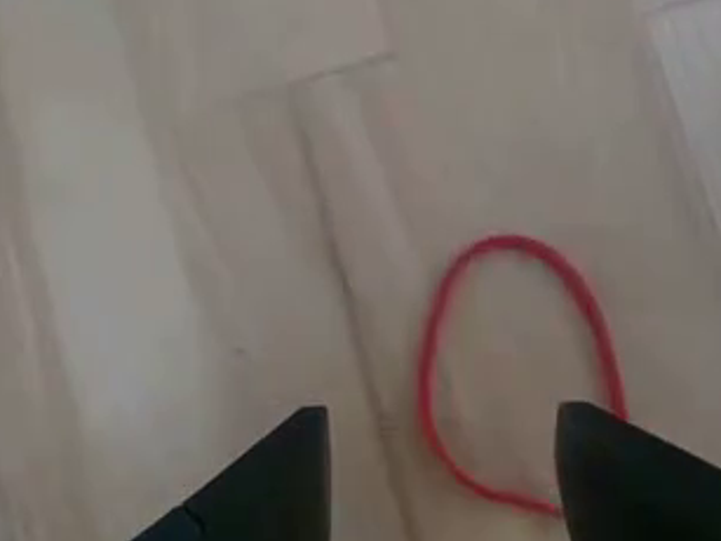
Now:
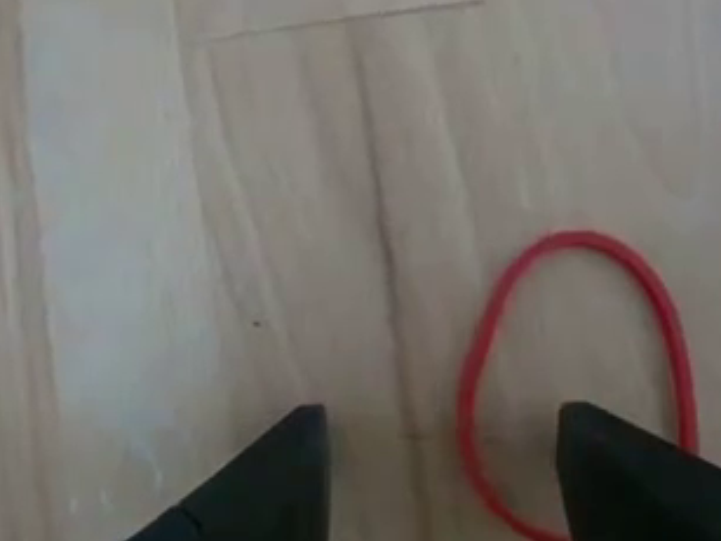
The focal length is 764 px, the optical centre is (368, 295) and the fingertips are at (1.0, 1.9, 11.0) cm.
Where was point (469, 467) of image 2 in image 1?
[433, 446]
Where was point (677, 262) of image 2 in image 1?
[587, 250]
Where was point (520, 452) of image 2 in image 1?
[475, 428]
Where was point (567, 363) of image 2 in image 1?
[507, 348]
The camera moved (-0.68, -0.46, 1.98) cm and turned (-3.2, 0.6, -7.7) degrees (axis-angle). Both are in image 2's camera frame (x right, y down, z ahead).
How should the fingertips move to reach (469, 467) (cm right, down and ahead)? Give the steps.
Match in image 1: (433, 446)
Lens distortion: small
Corrected for the turn = (433, 446) rotated by (3.2, -0.6, 7.7) degrees = (407, 409)
Parallax in x = 407 - 469 = -62 px
Pixels from centre = 407 - 368 = 39 px
Depth = (focal length × move right - pixels from centre × move ahead) / parallax = (764 × (-0.68) - 39 × 1.98) / (-62) = (-519.52 - 77.22) / (-62) = -596.74 / (-62) = 9.6 cm
Right of the camera = (x - centre x) × depth / focal length = (469 - 368) × 9.6 / 764 = 1.3 cm
Down from the camera = (y - centre y) × depth / focal length = (467 - 295) × 9.6 / 764 = 2.2 cm
Offset = (right, down, depth) - fingertips = (1.3, 2.2, 9.6) - (1.0, 1.9, 11.0) = (0.3, 0.3, -1.4) cm
Would closing now pinch that exact spot? yes
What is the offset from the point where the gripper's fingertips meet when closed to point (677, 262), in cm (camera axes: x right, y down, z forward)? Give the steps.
Match in image 1: (587, 250)
Lens distortion: small
Corrected for the turn = (587, 250) rotated by (3.2, -0.6, 7.7) degrees = (586, 237)
Parallax in x = 586 - 677 = -91 px
Pixels from centre = 586 - 368 = 218 px
Depth = (focal length × move right - pixels from centre × move ahead) / parallax = (764 × (-0.68) - 218 × 1.98) / (-91) = (-519.52 - 431.64) / (-91) = -951.16 / (-91) = 10.5 cm
Right of the camera = (x - centre x) × depth / focal length = (677 - 368) × 10.5 / 764 = 4.2 cm
Down from the camera = (y - centre y) × depth / focal length = (262 - 295) × 10.5 / 764 = -0.5 cm
Offset = (right, down, depth) - fingertips = (4.2, -0.5, 10.5) - (1.0, 1.9, 11.0) = (3.2, -2.4, -0.5) cm
Would closing now pinch that exact spot? no
